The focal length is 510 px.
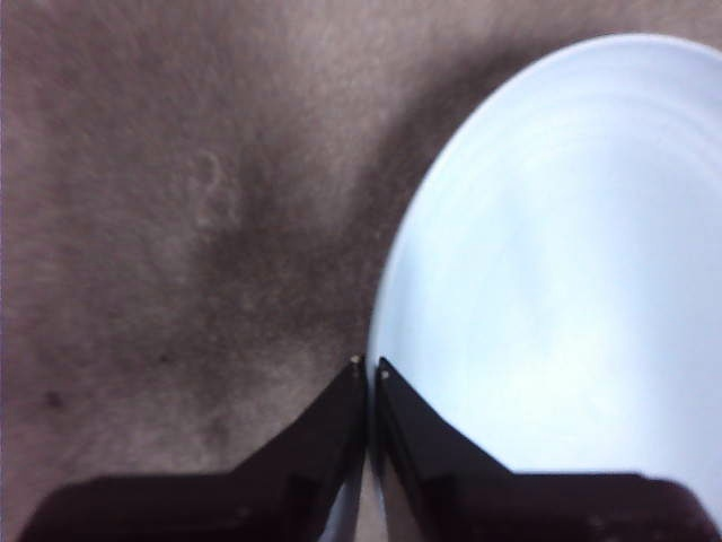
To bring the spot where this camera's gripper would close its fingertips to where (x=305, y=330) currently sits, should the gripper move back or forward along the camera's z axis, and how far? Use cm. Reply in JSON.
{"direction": "forward", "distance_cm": 2.9}

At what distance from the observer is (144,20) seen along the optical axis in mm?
157

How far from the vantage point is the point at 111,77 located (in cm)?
15.3

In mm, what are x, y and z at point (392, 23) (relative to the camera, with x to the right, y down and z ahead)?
(8, -85, 176)

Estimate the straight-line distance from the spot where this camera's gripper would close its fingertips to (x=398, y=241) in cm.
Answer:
3.7

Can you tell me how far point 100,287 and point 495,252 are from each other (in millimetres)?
118

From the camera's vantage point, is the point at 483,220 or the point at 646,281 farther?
the point at 646,281

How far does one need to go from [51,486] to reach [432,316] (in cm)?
11.6

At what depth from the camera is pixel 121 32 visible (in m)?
0.15

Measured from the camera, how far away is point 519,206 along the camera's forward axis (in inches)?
6.33

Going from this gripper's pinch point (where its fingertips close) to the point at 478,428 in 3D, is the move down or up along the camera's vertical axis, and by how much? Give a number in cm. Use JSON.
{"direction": "down", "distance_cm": 2.1}

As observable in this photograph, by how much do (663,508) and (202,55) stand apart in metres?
0.16

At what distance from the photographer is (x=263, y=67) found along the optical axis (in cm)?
16.5

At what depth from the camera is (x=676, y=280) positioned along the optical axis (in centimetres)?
18.3

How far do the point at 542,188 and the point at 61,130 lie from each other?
14.5 cm

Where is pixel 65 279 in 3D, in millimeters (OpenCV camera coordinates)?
(-86, 2, 146)

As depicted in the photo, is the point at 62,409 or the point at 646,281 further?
the point at 646,281

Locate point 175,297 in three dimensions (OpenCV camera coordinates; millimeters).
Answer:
(-58, 8, 153)

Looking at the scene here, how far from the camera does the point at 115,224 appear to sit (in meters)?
0.15

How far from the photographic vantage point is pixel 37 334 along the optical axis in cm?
14.3

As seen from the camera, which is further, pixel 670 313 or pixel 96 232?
pixel 670 313

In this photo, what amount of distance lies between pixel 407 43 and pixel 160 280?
0.371 ft

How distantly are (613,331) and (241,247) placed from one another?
0.417 ft

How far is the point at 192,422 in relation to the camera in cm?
15.2

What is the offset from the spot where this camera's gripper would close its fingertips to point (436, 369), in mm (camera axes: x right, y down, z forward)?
(19, 2, 18)
